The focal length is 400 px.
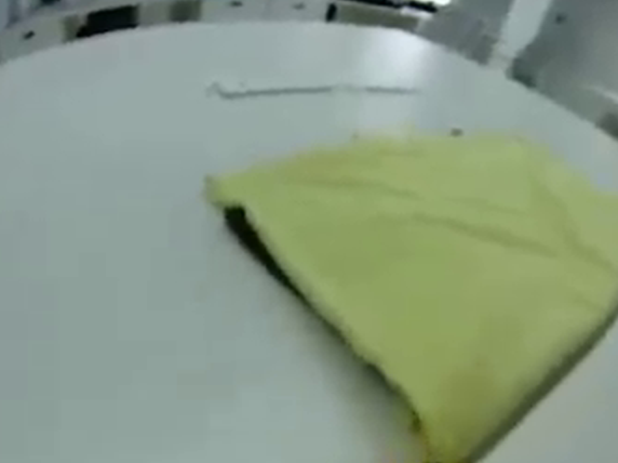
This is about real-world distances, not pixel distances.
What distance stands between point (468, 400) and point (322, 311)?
7.1cm

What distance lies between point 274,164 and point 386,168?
7.8 cm

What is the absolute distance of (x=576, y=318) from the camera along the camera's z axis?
17.3 centimetres

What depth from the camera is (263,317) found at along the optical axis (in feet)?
0.56

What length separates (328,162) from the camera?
0.27 meters

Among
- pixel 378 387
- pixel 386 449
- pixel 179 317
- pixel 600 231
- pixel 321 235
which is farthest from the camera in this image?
pixel 600 231

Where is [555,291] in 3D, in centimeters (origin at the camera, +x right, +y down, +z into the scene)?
(13.7, 3.1, 18.8)

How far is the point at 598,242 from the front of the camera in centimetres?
24.4

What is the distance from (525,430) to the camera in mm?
128

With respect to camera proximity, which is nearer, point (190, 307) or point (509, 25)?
point (190, 307)

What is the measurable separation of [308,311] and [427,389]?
65mm

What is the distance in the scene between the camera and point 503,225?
234mm

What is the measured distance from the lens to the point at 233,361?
15.1cm

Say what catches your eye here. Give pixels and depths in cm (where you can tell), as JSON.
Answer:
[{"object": "white bench", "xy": [43, 367]}, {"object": "thin pale strip", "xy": [308, 92], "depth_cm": 43.9}]

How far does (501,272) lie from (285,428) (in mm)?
141

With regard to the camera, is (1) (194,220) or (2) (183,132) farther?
(2) (183,132)

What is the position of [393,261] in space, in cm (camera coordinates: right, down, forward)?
(4.2, 1.5, 19.2)

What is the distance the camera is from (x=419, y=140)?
0.34 metres
